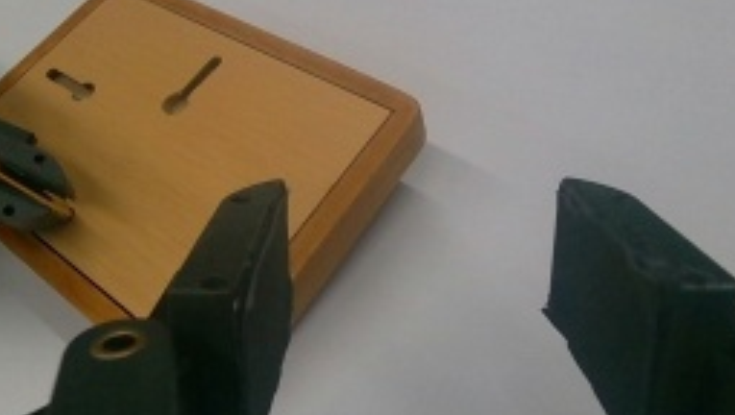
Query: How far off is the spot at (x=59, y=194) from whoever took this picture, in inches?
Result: 8
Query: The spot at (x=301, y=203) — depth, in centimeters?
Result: 21
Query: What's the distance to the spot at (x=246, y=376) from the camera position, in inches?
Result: 3
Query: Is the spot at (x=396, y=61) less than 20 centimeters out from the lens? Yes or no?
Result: no
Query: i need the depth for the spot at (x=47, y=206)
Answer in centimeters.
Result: 21
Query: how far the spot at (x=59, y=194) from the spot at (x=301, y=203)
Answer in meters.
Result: 0.08
